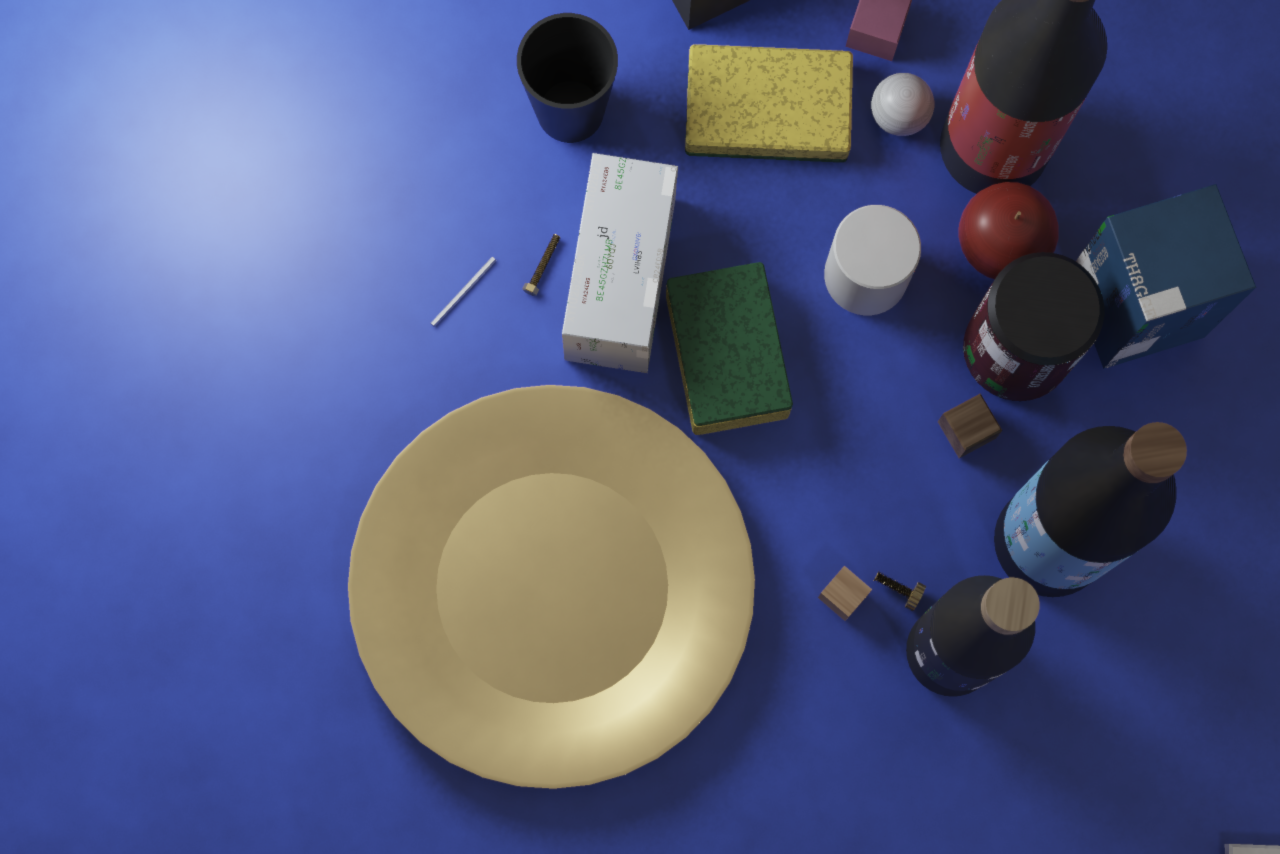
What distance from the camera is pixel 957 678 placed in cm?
136.2

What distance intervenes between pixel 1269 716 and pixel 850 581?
290mm

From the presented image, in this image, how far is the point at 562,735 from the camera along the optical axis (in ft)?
4.71

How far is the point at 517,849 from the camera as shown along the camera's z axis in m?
1.43

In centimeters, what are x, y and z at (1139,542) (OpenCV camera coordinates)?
(28.9, 6.7, 128.3)

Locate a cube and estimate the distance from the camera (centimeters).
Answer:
(844, 593), 144.5 centimeters

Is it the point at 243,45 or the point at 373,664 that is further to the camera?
the point at 243,45

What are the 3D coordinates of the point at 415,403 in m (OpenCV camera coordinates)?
(-0.151, -0.016, 1.494)

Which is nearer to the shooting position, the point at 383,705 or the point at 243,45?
the point at 383,705

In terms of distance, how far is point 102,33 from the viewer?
154.7 cm

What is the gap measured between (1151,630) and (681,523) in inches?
12.54

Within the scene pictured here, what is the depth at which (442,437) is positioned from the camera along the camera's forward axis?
1.47 m

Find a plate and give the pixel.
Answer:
(551, 586)

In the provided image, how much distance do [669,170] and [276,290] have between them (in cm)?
28.2

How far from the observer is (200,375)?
4.909 feet

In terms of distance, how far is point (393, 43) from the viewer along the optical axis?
154.8 cm

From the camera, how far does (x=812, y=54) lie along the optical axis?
4.994ft

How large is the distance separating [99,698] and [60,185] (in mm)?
354
